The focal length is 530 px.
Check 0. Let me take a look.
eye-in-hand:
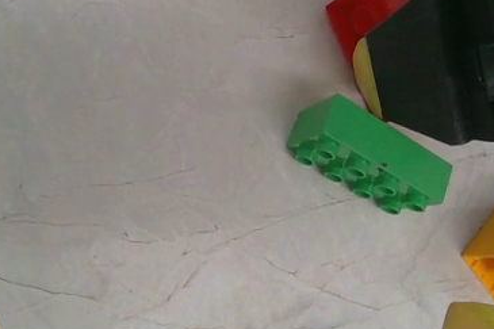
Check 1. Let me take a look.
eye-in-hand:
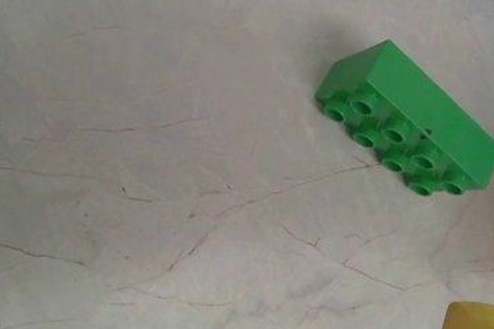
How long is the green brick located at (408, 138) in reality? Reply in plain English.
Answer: It measures roughly 6.9 cm.
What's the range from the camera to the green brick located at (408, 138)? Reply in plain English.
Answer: Somewhere near 19.2 cm.
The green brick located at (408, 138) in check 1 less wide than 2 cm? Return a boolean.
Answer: false
